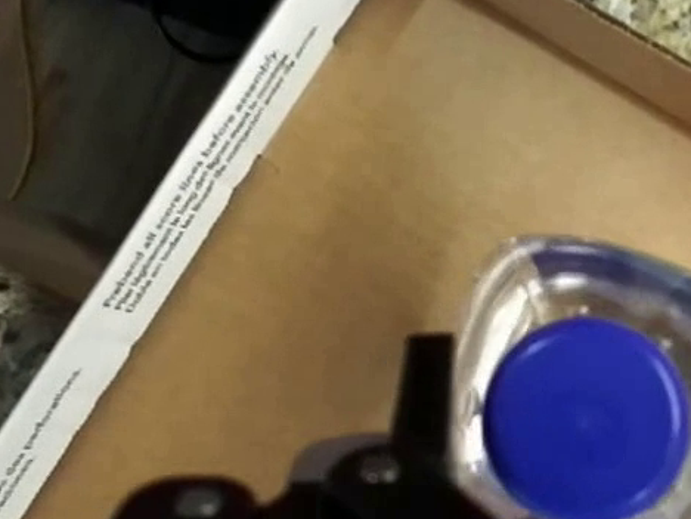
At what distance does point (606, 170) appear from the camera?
12.94 inches

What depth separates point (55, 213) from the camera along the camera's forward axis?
134.0cm

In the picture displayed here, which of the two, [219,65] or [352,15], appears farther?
[219,65]

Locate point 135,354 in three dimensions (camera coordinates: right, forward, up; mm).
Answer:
(-65, 357, -30)

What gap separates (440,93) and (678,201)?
3.25 inches

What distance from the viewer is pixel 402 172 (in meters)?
0.34

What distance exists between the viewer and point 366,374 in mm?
342

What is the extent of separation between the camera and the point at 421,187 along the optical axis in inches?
13.53

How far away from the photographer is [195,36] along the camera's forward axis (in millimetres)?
1305

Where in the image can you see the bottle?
(585, 422)

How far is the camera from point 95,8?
4.446 feet

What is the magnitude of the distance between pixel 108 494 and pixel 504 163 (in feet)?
0.53

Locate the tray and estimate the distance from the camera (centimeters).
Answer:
[387,107], 34.8 centimeters

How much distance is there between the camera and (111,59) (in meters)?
1.34

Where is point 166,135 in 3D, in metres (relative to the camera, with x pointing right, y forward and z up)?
(-0.204, 1.316, 0.144)

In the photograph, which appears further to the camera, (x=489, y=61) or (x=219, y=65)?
(x=219, y=65)

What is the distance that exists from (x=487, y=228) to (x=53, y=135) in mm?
1093

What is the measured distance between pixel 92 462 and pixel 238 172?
0.10 metres
